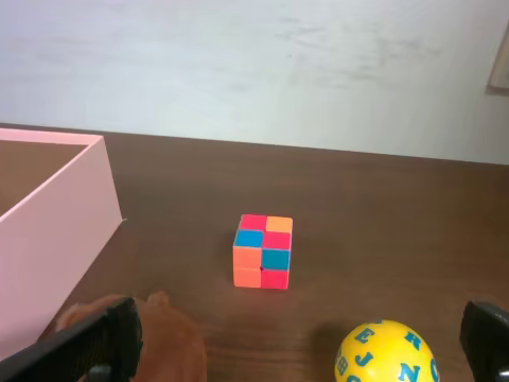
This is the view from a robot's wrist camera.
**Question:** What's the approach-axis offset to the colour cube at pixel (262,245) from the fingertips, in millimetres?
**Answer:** 186 millimetres

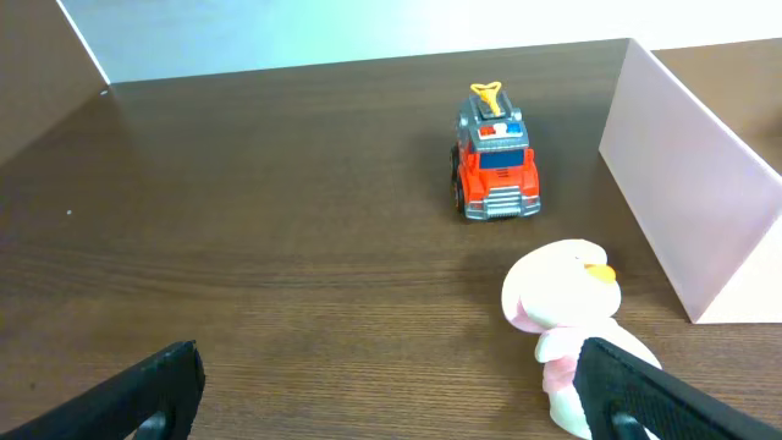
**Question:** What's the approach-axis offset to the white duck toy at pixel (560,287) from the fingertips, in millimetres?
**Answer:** 106 millimetres

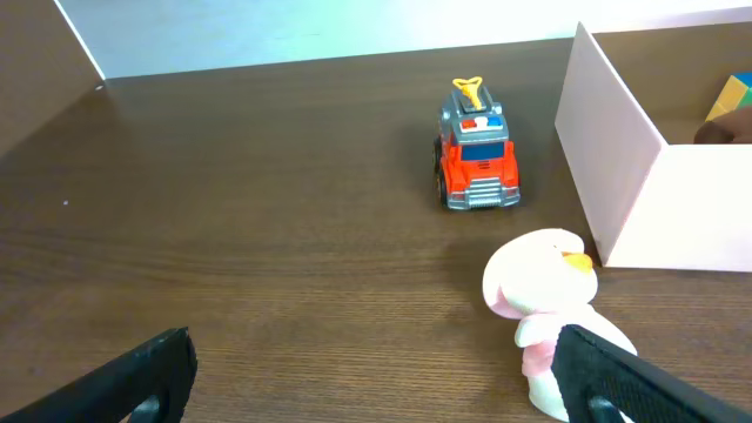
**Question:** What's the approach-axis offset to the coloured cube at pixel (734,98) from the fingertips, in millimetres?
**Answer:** 258 millimetres

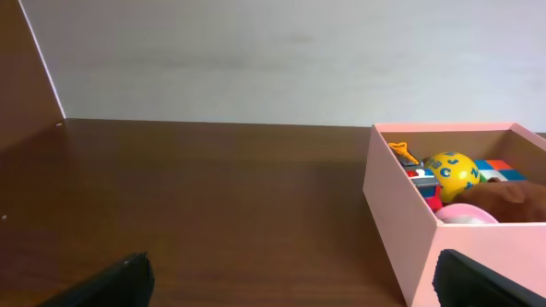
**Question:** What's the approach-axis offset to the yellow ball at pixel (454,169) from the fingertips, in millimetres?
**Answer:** 243 millimetres

